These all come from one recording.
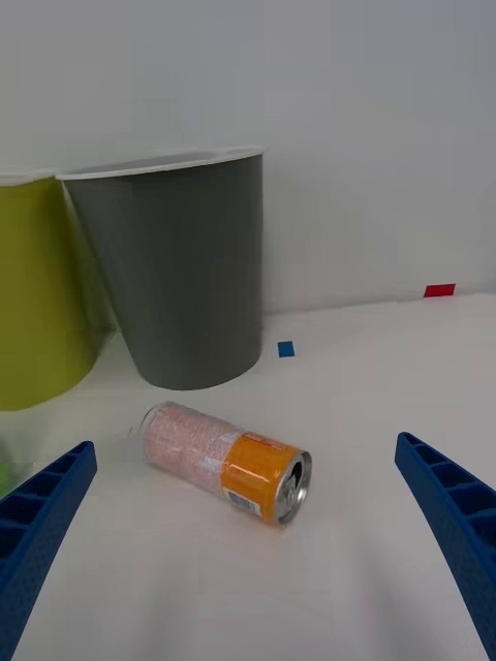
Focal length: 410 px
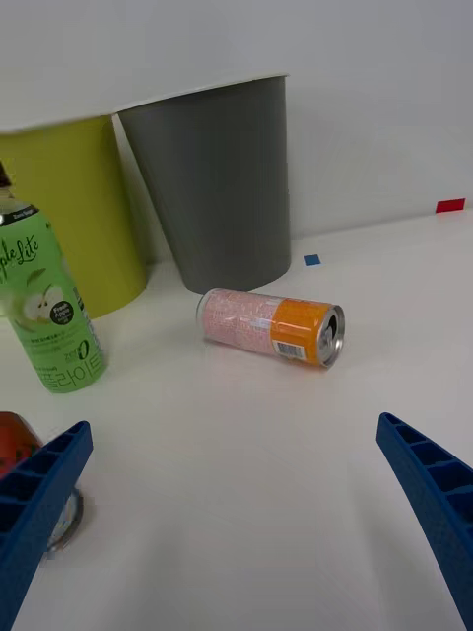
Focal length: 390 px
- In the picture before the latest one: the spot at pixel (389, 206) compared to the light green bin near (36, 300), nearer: The light green bin near (36, 300).
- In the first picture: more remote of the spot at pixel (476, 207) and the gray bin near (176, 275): The spot at pixel (476, 207).
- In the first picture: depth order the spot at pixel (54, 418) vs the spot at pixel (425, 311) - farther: The spot at pixel (425, 311).
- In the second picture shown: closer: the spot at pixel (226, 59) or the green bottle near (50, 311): The green bottle near (50, 311).
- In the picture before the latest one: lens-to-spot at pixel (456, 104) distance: 46.8 cm.
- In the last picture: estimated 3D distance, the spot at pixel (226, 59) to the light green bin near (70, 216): 28.6 cm.
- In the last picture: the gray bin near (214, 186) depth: 42.0 cm.
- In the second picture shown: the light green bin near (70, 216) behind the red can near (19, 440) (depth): 17.6 cm.
